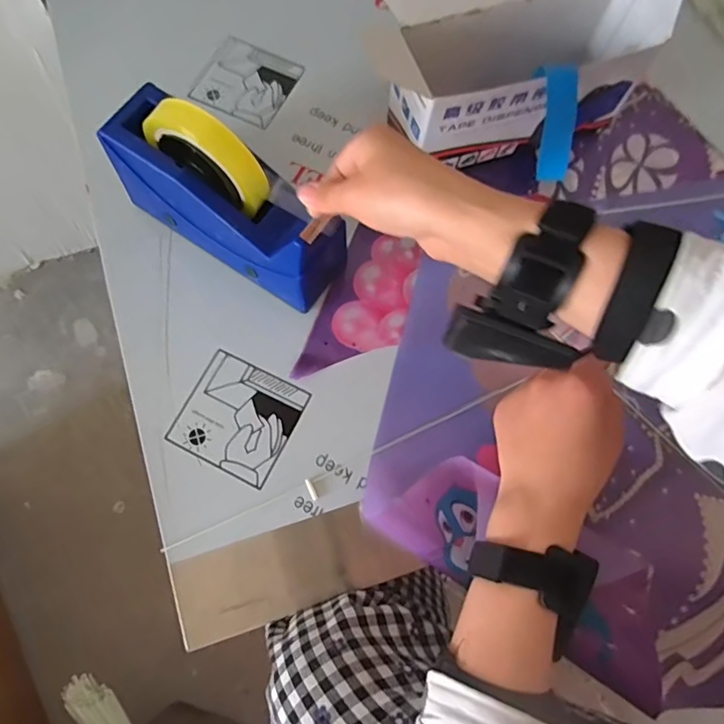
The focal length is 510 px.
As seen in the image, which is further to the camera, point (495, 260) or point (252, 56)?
point (252, 56)

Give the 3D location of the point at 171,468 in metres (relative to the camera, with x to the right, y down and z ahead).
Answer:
(-0.156, 0.087, 0.404)

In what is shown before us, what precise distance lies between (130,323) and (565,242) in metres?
0.36

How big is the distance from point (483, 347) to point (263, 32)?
475 mm

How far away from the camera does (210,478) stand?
40.6 centimetres

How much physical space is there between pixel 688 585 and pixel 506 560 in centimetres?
21.5

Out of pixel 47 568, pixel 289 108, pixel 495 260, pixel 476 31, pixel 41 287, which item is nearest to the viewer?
pixel 495 260

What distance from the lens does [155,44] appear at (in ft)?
1.71

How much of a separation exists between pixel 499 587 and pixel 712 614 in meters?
0.24

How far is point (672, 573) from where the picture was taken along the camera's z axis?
41.7cm

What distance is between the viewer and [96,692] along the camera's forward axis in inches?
20.65

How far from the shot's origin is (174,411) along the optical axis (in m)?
0.42

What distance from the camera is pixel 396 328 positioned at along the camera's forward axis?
1.484 feet

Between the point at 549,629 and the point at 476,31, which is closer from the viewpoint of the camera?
the point at 549,629

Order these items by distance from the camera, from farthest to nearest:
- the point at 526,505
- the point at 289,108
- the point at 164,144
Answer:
the point at 289,108 → the point at 164,144 → the point at 526,505

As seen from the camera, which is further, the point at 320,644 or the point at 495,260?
the point at 320,644

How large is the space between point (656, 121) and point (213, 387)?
52.1 centimetres

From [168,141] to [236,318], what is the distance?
0.15m

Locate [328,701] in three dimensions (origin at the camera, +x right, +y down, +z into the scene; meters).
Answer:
(-0.021, 0.206, 0.304)

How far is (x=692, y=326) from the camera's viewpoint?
23.6 cm

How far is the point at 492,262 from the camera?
27.1 cm

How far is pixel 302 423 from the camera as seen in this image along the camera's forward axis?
1.392 feet

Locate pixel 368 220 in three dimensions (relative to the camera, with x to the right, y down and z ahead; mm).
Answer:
(3, -83, 296)
